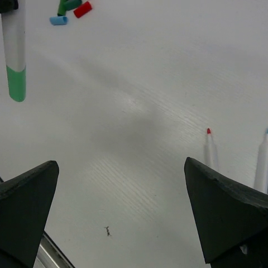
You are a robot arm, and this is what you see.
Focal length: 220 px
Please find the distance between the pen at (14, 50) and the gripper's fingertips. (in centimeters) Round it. The pen at (14, 50) lies roughly 10 cm from the fingertips.
